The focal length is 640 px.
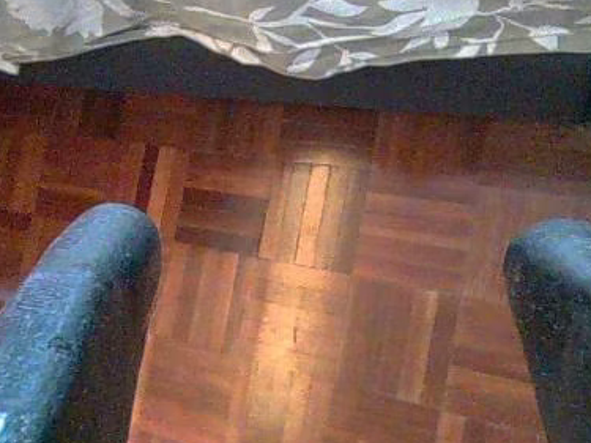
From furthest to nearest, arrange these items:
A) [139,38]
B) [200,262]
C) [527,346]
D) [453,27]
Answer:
[200,262]
[139,38]
[453,27]
[527,346]

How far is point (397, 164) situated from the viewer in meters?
0.755

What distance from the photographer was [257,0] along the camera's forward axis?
0.447m

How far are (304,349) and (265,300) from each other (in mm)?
79

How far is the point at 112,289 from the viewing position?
0.248 feet

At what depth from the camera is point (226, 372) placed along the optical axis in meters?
0.810

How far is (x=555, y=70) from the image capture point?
510 millimetres

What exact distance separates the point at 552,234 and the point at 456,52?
422mm

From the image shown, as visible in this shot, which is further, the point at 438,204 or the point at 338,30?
the point at 438,204

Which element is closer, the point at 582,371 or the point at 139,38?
the point at 582,371

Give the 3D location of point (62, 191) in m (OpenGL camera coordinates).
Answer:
(-0.346, 0.045, -0.927)

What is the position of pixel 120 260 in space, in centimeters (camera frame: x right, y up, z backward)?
(-2.3, -0.5, -8.2)

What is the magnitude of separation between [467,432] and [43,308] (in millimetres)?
705

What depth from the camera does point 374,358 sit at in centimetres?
74.6

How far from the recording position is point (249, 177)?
82.3cm

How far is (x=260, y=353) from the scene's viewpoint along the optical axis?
796 mm

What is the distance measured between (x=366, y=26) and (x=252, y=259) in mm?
413

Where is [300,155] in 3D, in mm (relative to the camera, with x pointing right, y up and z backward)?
(4, 84, -800)

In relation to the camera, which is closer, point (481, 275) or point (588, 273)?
point (588, 273)

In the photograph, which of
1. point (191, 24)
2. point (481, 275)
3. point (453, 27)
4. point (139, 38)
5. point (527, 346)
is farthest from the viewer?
point (481, 275)

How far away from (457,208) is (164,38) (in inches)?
14.62

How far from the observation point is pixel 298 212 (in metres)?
0.795

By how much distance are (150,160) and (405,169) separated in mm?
358
